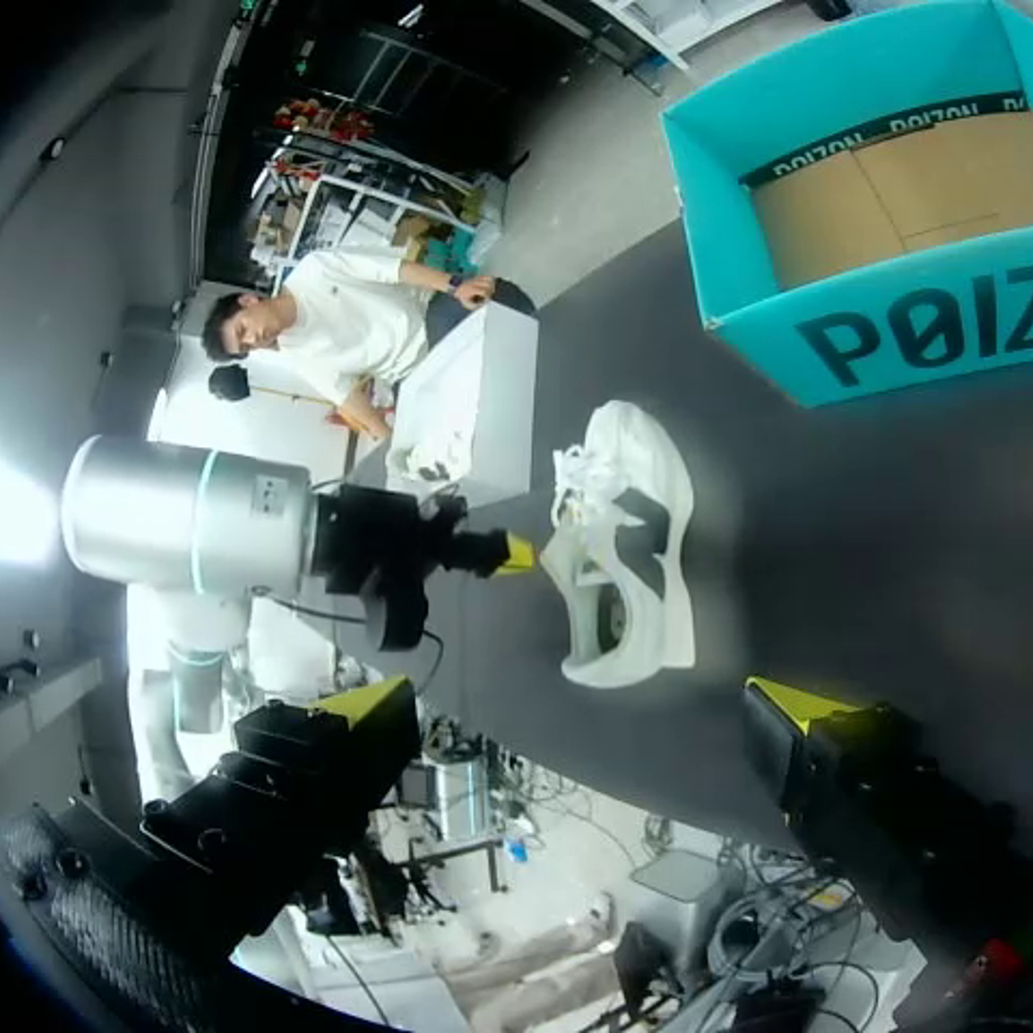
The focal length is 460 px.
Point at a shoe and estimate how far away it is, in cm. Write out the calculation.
Location: (623, 496)
Opposite edges: (549, 544), (681, 544)
Apparent size = 681 − 549 = 132 px
Actual size ≈ 12.4 cm
Distance from the camera = focal length × actual size ÷ apparent size = 460 × 12.4 ÷ 132 = 43.2 cm
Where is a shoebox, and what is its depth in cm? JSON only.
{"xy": [487, 371], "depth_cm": 60.5}
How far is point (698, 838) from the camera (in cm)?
105.0
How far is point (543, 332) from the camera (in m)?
0.68
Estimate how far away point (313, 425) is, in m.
4.43
